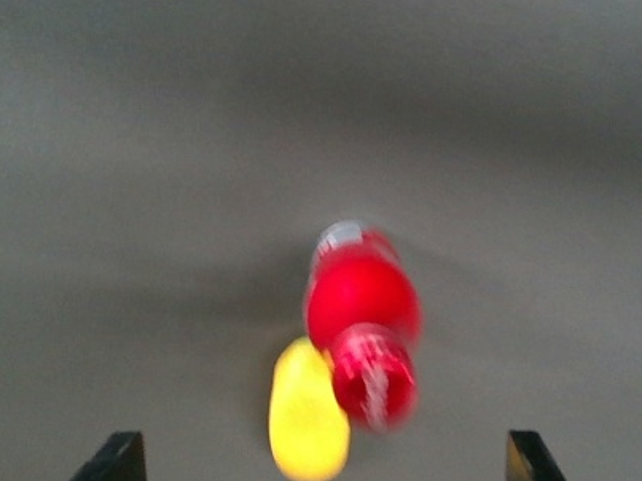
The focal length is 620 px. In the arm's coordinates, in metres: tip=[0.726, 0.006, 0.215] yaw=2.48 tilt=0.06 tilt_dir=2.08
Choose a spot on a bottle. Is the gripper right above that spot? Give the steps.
Bottle: pixel (360, 301)
Spot straight below the gripper: (321, 335)
Gap right in the picture ≈ 0.015 m
Gap up in the picture ≈ 0.013 m
Picture right, in the arm's axes = (cos(yaw), sin(yaw)) = (cos(2.48), sin(2.48)) = (-0.789, 0.614)
Picture up, in the arm's axes = (-sin(yaw), cos(yaw)) = (-0.614, -0.789)
Move = gap right × picture right + gap up × picture up = 0.015 × (-0.789, 0.614) + 0.013 × (-0.614, -0.789) = (-0.020, -0.001) m
Target = tip + move = (0.726, 0.006) + (-0.020, -0.001) = (0.706, 0.005) m
Distance to move = √((-0.020)² + (-0.001)²) = 0.02002 m
Lined up (within 0.02 m)? 0.02002 ≥ 0.02, so no
